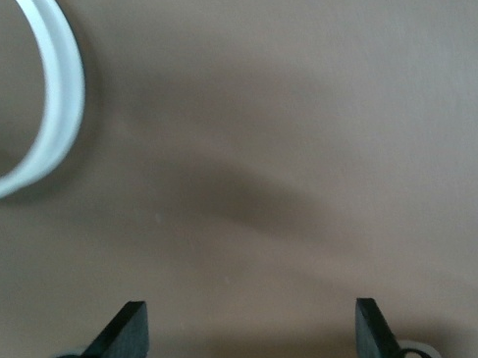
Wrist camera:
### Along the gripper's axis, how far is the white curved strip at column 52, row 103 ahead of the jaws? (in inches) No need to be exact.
Approximately 2 in.

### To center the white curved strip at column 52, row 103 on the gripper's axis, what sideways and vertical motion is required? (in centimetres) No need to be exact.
Go 12 cm to the left and 9 cm up.

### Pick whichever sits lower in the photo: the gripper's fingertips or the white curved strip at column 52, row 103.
In the photo, the gripper's fingertips appear lower than the white curved strip at column 52, row 103.

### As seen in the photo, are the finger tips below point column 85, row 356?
No.

